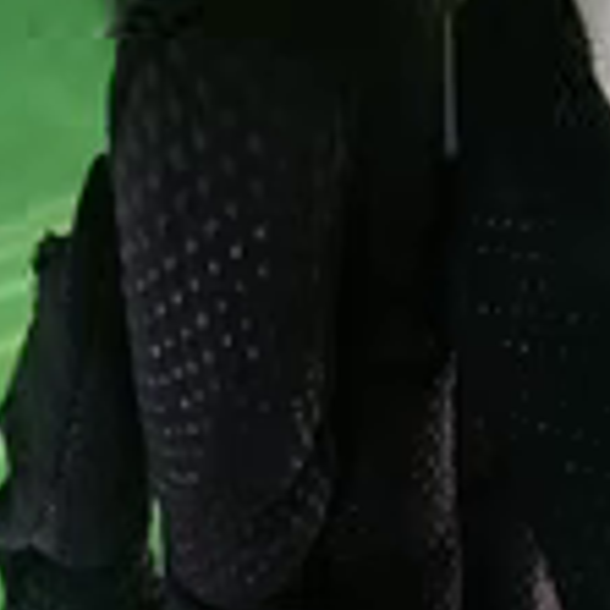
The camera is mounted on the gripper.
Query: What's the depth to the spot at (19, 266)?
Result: 1.135 meters.
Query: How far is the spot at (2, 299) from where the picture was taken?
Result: 1.132 meters.
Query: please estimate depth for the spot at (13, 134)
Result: 1.108 meters.
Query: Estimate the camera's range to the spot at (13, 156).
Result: 1.112 meters.
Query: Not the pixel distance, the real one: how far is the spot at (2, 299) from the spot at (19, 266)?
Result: 0.046 meters.
